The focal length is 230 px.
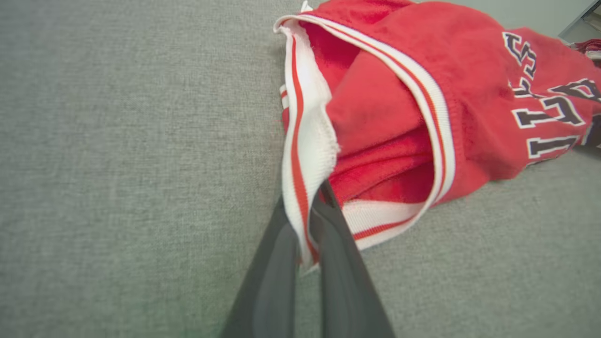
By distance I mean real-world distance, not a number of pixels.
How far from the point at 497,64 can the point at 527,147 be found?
0.054 m

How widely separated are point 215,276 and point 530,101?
0.219m

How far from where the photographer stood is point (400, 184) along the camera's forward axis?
0.407 ft

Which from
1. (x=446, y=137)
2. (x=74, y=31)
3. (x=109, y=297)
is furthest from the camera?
(x=74, y=31)

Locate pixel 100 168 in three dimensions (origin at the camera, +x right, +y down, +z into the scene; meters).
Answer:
(-0.088, 0.003, 0.099)

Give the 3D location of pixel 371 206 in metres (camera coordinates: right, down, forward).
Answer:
(0.036, 0.022, 0.117)

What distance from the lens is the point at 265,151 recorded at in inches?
4.70

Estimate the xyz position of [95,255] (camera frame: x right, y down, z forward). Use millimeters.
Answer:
(-78, 36, 85)

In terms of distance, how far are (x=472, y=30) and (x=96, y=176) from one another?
0.232 metres

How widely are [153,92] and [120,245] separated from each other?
8.0 centimetres

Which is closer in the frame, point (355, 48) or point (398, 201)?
point (398, 201)

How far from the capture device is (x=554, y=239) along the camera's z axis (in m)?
0.136

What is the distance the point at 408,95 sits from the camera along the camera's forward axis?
0.116 meters

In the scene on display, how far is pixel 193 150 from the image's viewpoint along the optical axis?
11.2 centimetres

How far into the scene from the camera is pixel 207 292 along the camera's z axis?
8.8 centimetres

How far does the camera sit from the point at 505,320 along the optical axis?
10.9 centimetres

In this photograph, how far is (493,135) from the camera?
126 mm

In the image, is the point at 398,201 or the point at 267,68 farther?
the point at 267,68

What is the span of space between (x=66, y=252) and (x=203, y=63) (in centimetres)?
11.6

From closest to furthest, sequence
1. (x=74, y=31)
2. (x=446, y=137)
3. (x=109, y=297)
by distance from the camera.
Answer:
(x=109, y=297), (x=446, y=137), (x=74, y=31)

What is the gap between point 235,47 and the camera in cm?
15.5

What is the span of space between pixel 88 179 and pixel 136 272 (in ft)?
0.152
